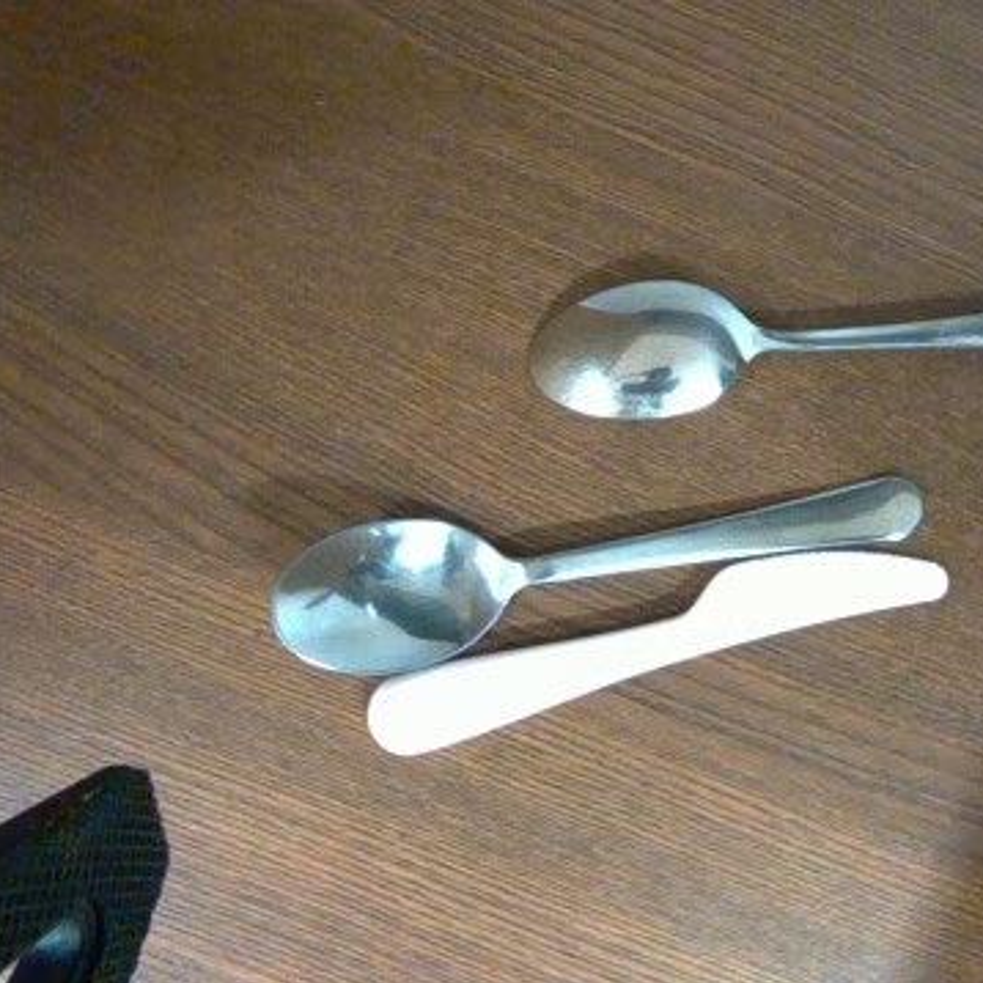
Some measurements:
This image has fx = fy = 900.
how far ahead of the gripper tips is the spoon at (396, 591) along its axis
Give it in mm. Number only.
135
In which direction and by how much should the end effector translate sideways to align with the spoon at (396, 591) (mm)? Number only. Use signs: + is left.
+52
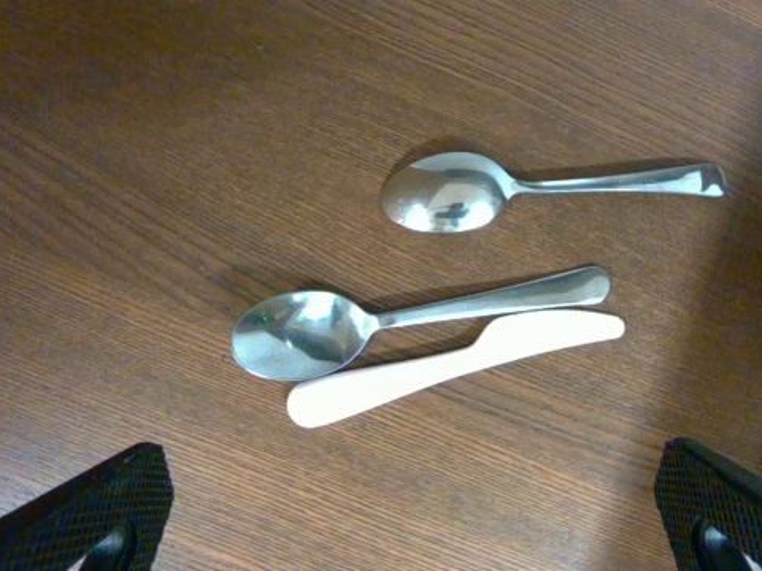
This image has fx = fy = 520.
how far ahead of the gripper tips is the white knife at (519, 335) along its axis
Give it in mm. Number only.
156
In which direction and by how much should the end effector translate sideways to align with the white knife at (519, 335) (mm)? Number only. Count left as positive.
-52
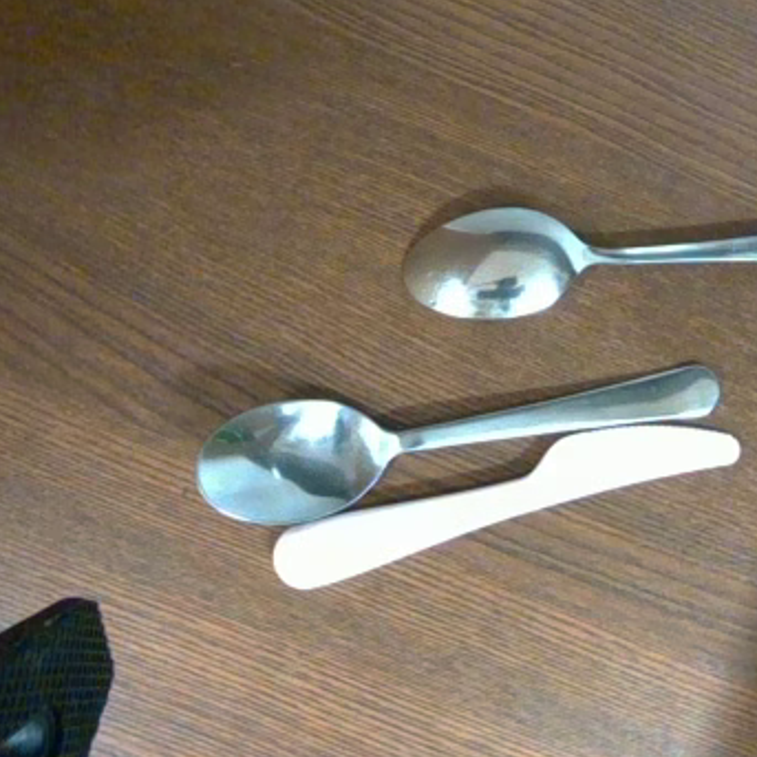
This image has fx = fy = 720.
how far ahead of the gripper tips is the spoon at (296, 457) along its axis
Give it in mm. Number only.
134
In which direction and by how much should the end effector translate sideways to align with the spoon at (296, 457) (mm)? Number only. Positive means left.
+52
